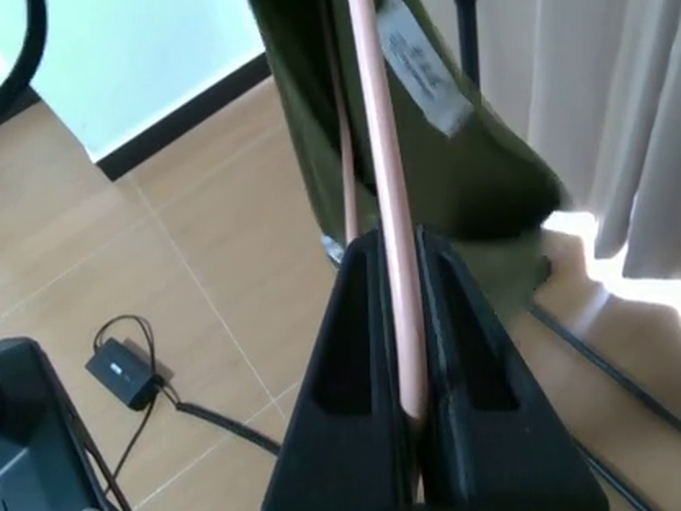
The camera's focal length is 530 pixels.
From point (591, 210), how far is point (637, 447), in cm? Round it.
45 cm.
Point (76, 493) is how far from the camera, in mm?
401 mm.
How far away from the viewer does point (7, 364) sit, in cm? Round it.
48 cm.
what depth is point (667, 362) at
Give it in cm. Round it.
92 cm.
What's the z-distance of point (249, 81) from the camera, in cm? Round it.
178 cm.
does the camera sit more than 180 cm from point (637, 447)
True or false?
False.
